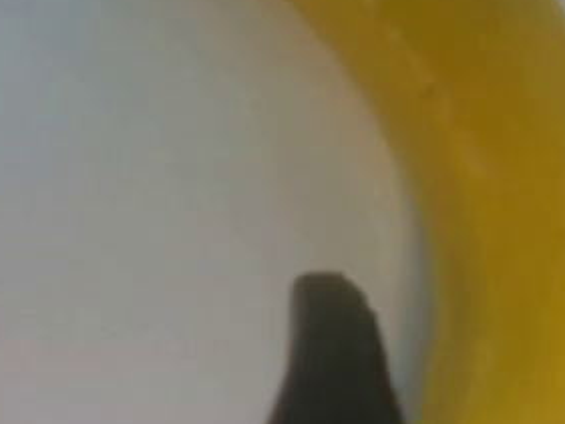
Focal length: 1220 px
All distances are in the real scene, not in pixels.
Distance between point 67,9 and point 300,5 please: Best guess: 1.9 in.
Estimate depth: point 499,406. Roughly 9.2 in.
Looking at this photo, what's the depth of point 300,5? Somewhere near 9.5 in.
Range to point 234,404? Looks like 9.6 in.
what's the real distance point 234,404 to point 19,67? Straight line: 3.1 in.
